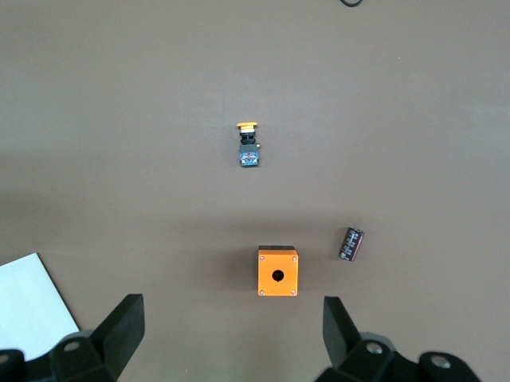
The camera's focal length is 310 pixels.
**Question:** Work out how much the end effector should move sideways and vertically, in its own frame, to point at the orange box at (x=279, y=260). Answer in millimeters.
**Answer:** The gripper should go 55 mm to the right and 110 mm down.

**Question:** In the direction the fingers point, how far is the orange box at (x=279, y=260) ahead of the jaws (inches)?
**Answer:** Close to 15.2 in.

